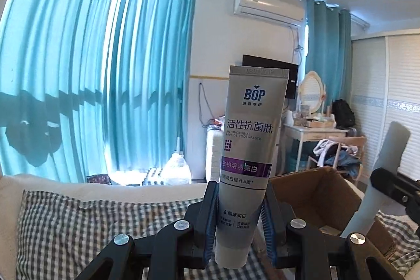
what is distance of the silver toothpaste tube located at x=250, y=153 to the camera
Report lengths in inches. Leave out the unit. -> 4.0
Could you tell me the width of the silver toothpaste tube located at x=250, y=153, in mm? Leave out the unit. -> 26
